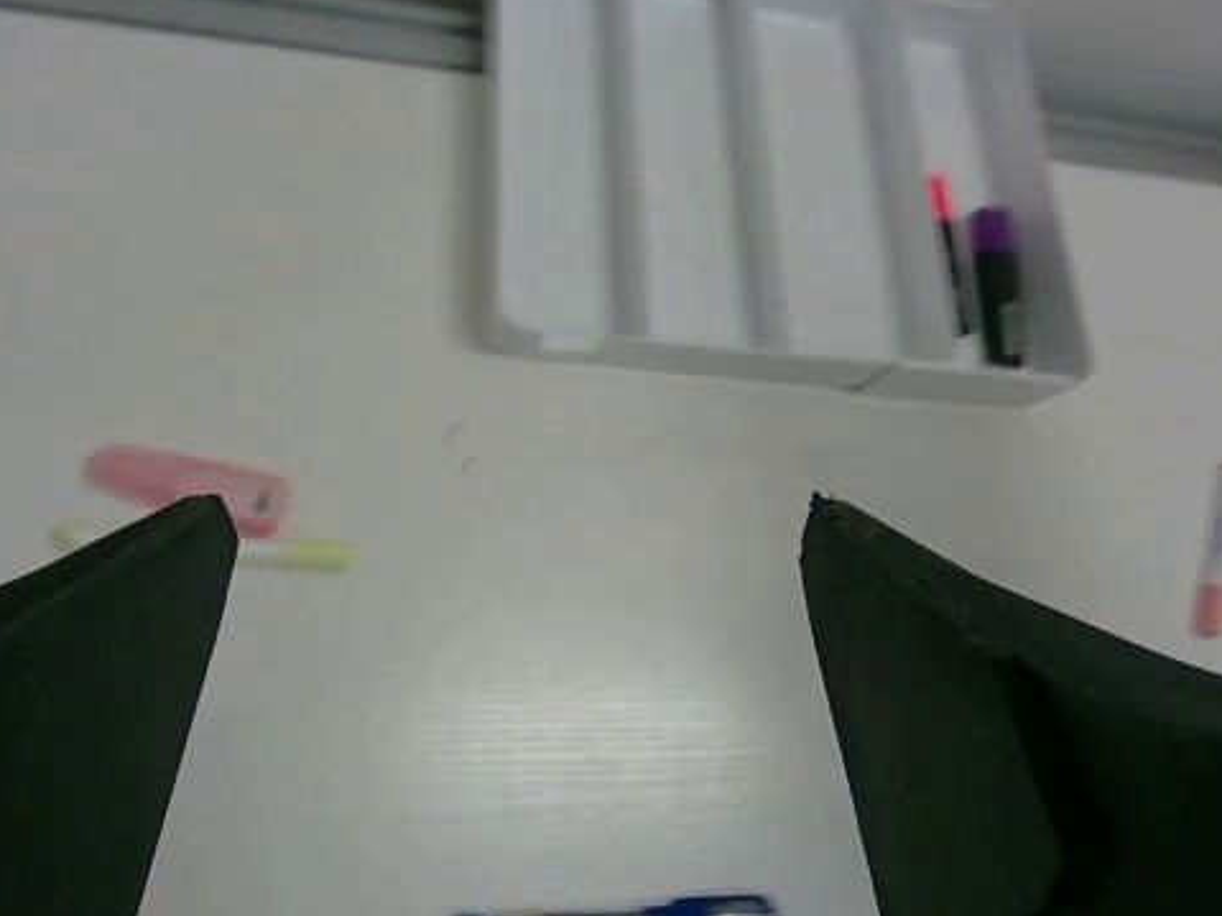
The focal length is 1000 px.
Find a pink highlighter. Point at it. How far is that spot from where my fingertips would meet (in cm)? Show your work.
Where the fingertips would meet: at (507, 521), depth ≈ 14.9 cm
Pink highlighter: at (139, 473), depth ≈ 43.9 cm
Ahead = object depth - fingertip depth = 43.9 - 14.9 = 29.0 cm
Right of the fingertips ≈ -17.6 cm
Down from the fingertips ≈ 1.5 cm
Total distance = √(ahead² + right² + down²) = √(29.0² + (-17.6)² + 1.5²) = 34.0 cm
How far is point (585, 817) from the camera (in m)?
0.451
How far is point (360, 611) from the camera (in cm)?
45.3
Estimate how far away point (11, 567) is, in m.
0.418
